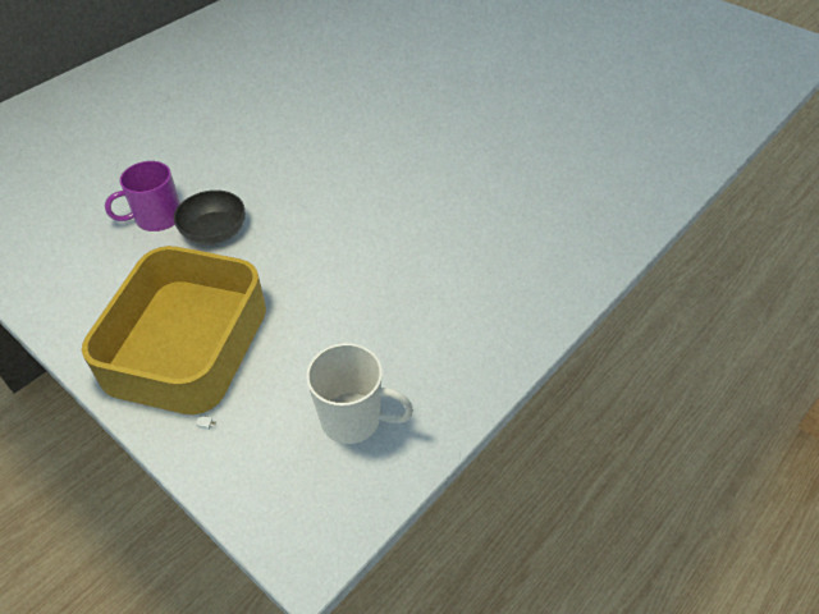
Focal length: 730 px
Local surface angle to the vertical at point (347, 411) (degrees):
2 degrees
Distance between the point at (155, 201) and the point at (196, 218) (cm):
7.5 cm
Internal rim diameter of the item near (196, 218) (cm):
10.7 cm
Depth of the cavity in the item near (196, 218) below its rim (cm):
3.1 cm
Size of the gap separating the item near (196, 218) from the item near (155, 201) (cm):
1.1 cm
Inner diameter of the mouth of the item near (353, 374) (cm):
8.7 cm
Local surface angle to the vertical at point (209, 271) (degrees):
0 degrees
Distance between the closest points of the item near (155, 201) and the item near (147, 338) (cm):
11.9 cm
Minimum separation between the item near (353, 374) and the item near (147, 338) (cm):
13.2 cm
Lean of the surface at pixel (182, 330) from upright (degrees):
90 degrees
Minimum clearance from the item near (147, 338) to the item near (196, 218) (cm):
5.5 cm
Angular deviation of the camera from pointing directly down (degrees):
40 degrees
